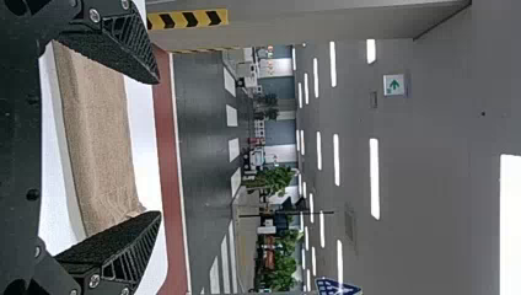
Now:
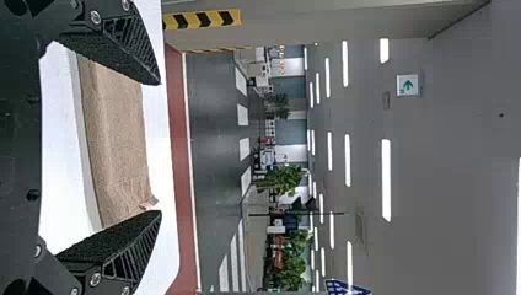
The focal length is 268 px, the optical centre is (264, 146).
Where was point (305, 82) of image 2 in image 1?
[294, 83]
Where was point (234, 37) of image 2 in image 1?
[222, 37]
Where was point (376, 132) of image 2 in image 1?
[364, 131]
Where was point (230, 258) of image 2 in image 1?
[221, 260]
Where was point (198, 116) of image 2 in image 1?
[186, 117]
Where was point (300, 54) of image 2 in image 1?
[288, 55]
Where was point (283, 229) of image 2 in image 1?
[273, 229]
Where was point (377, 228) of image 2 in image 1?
[367, 226]
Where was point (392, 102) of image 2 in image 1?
[379, 102]
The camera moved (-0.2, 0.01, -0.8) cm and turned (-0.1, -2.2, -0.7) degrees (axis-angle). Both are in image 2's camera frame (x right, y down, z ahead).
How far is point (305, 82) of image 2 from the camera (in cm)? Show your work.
Same point in image 1: (294, 83)
Lens distortion: small
Without the rotation = (294, 83) rotated by (0.1, 2.2, 0.7) degrees = (305, 83)
Disparity in y = 83 - 82 = 1 px, too small to triangulate
Estimated depth ≈ 969.0 cm
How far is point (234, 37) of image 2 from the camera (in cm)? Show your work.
Same point in image 1: (222, 37)
Lens distortion: small
Without the rotation = (222, 37) rotated by (0.1, 2.2, 0.7) degrees = (234, 37)
Disparity in x = 234 - 234 = 0 px, too small to triangulate
Estimated depth ≈ 254.2 cm
